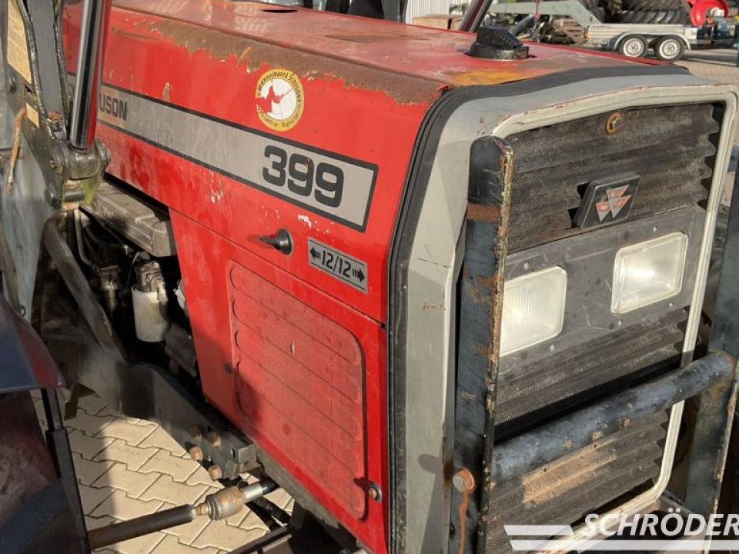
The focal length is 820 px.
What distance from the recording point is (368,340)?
1376mm

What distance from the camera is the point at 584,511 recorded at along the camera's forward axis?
1.74m

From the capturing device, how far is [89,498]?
9.11 feet

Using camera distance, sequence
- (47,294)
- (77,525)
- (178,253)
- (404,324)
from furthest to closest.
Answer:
(47,294), (178,253), (77,525), (404,324)

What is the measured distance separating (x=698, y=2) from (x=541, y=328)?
52.2 ft

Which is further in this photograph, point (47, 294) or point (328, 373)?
point (47, 294)

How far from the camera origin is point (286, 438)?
1.68m

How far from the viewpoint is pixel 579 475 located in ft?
5.61

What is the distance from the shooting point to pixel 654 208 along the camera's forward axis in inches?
61.5

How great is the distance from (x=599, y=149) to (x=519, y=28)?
48 centimetres

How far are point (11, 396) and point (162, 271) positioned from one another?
542 millimetres

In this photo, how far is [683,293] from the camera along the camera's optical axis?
1706 millimetres

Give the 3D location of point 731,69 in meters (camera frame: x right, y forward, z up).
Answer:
(6.17, 14.32, 3.55)

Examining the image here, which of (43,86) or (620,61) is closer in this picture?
(620,61)

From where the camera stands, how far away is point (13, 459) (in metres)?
1.52

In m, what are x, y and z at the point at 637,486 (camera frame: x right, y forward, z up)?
(0.59, 1.87, -0.47)

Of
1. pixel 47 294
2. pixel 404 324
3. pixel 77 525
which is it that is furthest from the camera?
pixel 47 294

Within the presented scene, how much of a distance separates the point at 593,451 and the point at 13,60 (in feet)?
5.35

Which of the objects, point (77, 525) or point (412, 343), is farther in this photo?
point (77, 525)

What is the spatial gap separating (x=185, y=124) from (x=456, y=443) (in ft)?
2.97

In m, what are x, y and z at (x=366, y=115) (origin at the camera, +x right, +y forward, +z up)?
(-0.01, 1.33, 0.26)

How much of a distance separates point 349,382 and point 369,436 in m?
0.10

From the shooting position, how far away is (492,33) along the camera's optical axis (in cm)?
149
